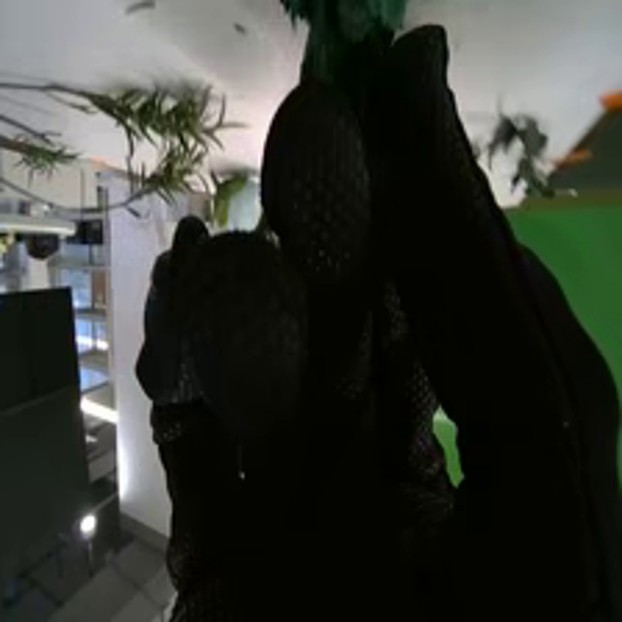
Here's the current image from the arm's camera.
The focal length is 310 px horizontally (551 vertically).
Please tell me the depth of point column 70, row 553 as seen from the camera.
roughly 132.6 inches

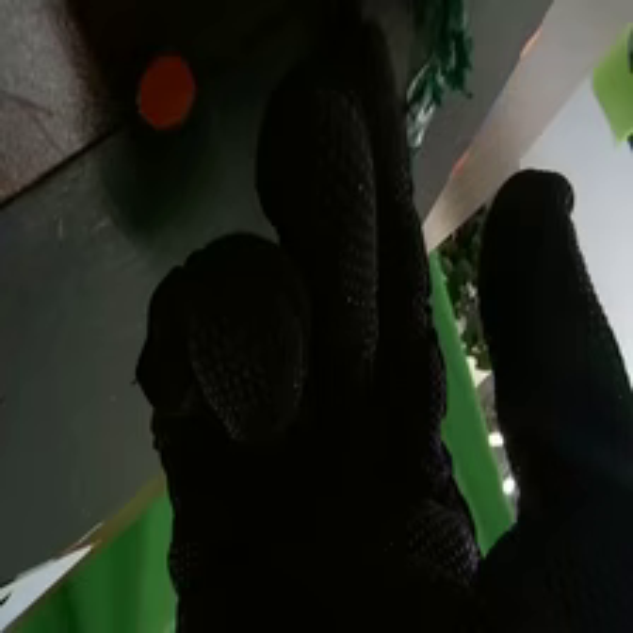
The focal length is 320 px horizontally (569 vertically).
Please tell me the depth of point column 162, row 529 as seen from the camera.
roughly 49.4 inches

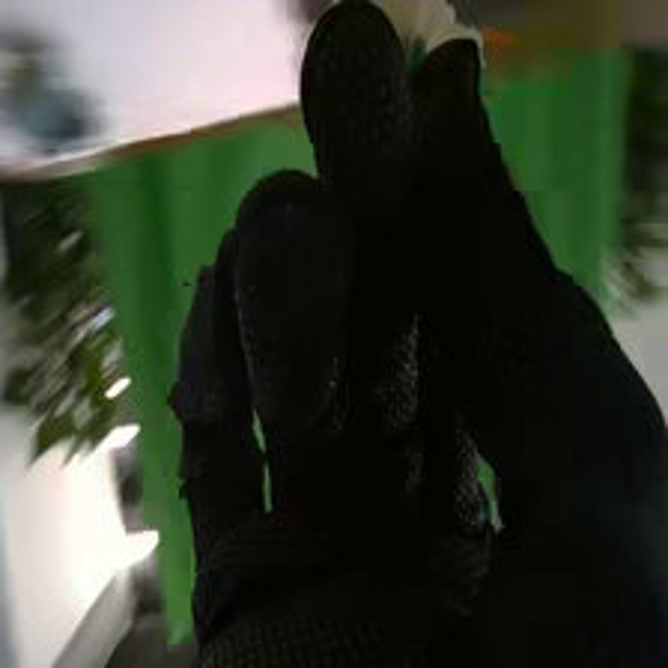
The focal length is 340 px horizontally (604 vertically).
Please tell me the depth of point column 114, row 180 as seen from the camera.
roughly 47.9 inches

